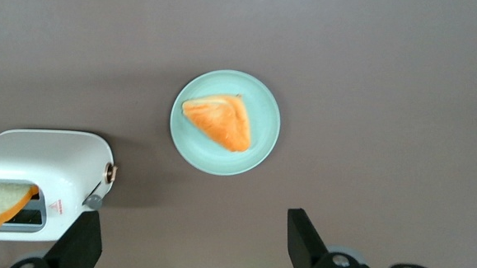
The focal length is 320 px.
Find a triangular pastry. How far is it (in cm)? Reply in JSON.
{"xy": [219, 115], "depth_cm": 56.0}
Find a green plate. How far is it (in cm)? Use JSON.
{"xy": [203, 152], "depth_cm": 61.1}
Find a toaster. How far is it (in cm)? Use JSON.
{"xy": [69, 165], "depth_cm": 48.8}
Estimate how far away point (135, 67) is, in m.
0.586
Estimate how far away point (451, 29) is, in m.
0.566
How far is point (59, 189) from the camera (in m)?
0.465
